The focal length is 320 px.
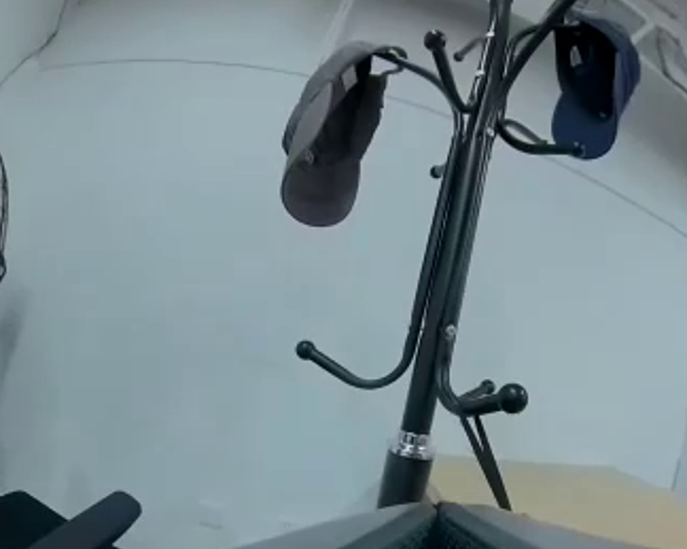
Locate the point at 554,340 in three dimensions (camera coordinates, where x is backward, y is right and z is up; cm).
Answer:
(-114.7, 88.7, -25.5)

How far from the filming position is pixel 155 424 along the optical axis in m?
1.102

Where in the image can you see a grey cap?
(325, 136)

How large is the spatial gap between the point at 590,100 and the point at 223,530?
1.649 metres

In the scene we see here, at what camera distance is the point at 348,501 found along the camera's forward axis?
101.9cm

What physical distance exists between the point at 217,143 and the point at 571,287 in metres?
1.635

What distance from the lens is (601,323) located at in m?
1.170

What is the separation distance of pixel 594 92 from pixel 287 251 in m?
1.039

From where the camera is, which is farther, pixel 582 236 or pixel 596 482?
pixel 582 236

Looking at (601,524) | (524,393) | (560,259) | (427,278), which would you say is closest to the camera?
(524,393)

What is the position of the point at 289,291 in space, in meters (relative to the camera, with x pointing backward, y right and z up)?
(-1.197, -0.195, -0.059)

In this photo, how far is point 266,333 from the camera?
1.164 m

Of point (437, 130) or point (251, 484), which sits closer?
point (251, 484)

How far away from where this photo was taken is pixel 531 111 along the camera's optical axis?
142.7 centimetres

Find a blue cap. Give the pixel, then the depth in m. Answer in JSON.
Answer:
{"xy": [592, 87], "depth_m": 0.421}

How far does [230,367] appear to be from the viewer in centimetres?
114.0

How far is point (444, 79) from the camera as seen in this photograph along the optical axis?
0.338 meters

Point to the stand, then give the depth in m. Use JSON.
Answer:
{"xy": [444, 276], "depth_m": 0.331}

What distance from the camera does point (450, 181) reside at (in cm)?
37.0

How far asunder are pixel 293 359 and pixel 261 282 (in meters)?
0.297
